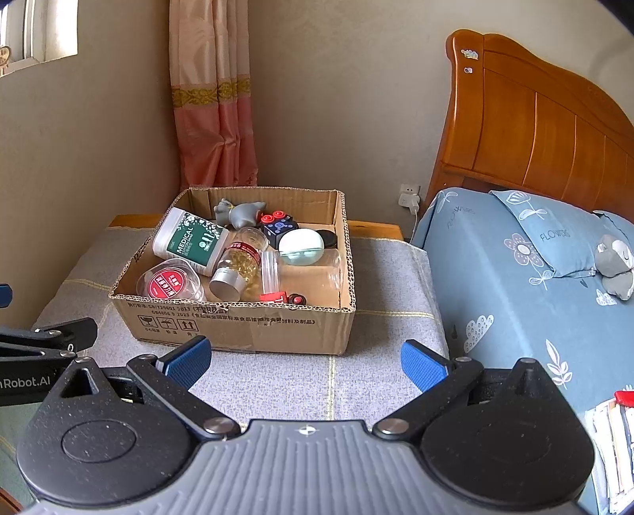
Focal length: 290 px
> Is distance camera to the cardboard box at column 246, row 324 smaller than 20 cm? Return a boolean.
false
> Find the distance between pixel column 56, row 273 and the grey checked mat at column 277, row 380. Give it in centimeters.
46.6 cm
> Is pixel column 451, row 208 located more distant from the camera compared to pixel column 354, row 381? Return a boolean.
true
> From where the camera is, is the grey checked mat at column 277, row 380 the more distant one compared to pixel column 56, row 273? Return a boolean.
false
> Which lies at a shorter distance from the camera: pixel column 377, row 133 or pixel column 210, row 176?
pixel column 210, row 176
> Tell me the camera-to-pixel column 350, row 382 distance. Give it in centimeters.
29.5 cm
